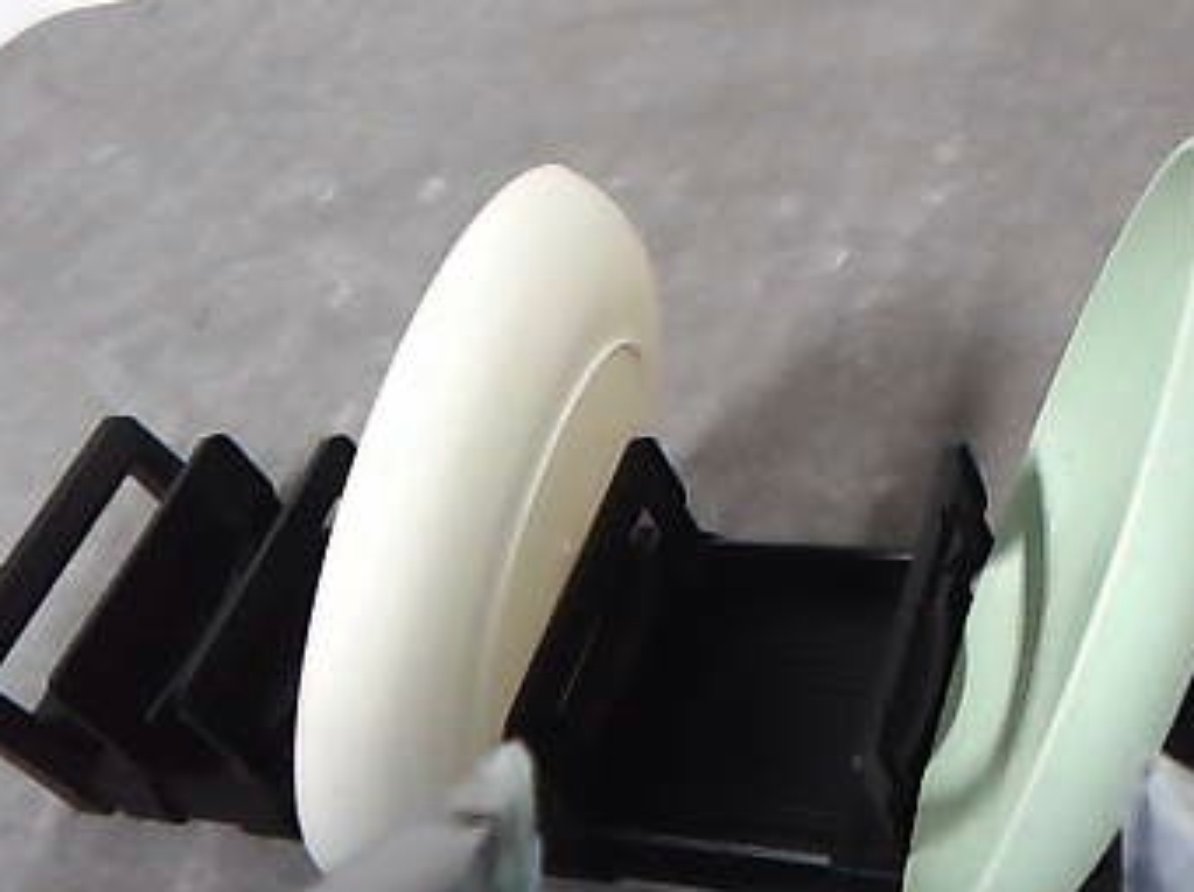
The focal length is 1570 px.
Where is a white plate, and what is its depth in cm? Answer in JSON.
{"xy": [516, 390], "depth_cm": 35.4}
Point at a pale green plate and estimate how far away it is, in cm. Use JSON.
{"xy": [1125, 519], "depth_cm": 27.7}
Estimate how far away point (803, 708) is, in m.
0.48
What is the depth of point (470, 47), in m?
0.81
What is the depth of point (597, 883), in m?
0.47
